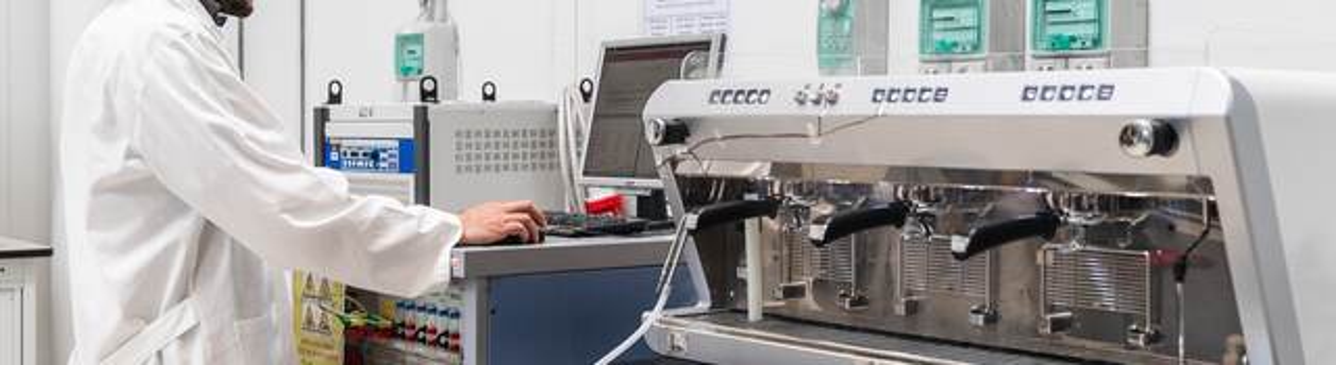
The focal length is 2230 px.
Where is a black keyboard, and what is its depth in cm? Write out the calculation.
Pixel: (591, 226)
Endpoints: (547, 224), (658, 226)
Span in the image = √((658 - 547)² + (226 - 224)²) = 111 px
Actual span ≈ 23.8 cm
Depth = focal length × actual span / span in the image = 2230 × 23.8 / 111 = 478.1 cm
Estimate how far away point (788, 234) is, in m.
4.164
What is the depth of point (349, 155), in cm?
546.0
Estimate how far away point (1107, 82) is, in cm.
346.9
